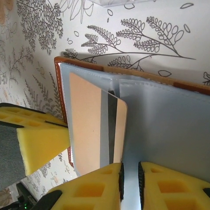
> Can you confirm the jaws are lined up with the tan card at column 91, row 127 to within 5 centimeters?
Yes.
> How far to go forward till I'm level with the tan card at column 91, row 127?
27 millimeters or so.
